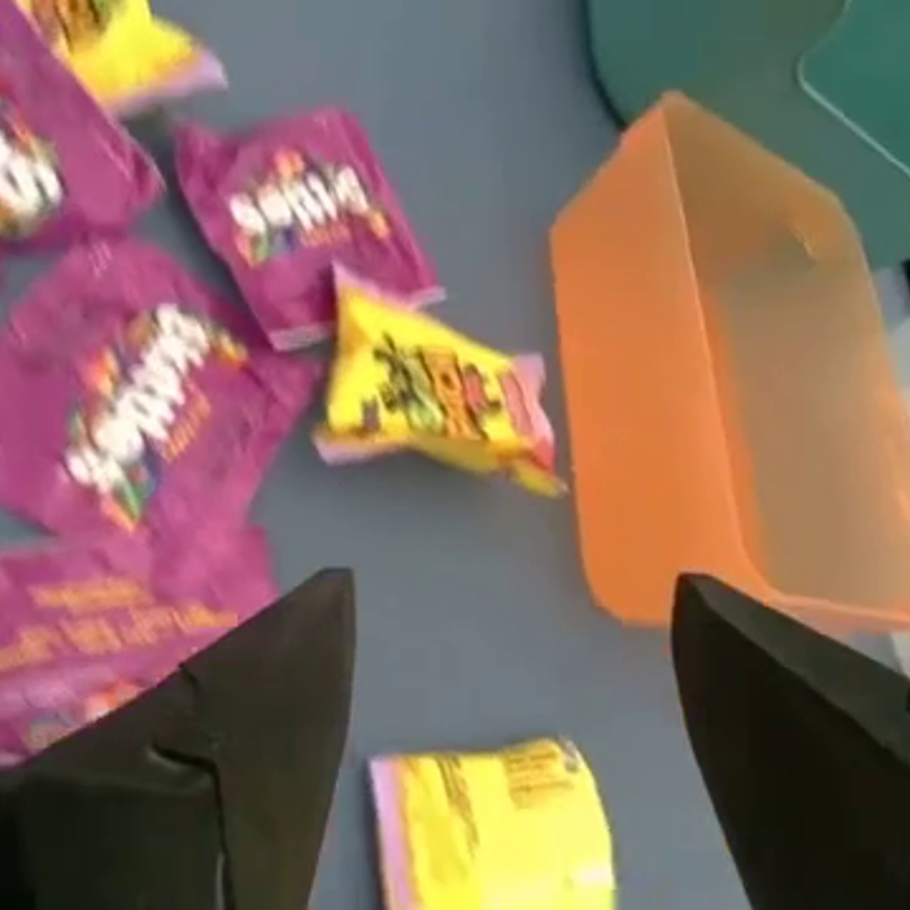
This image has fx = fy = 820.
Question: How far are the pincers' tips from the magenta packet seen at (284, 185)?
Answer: That's about 18.0 cm.

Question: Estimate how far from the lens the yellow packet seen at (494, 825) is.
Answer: I'd estimate 21.4 cm.

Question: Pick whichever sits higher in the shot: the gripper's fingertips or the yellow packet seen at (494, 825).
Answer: The gripper's fingertips are higher in the shot.

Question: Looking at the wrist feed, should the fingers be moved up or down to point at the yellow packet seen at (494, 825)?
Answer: Go down to aim at the yellow packet seen at (494, 825).

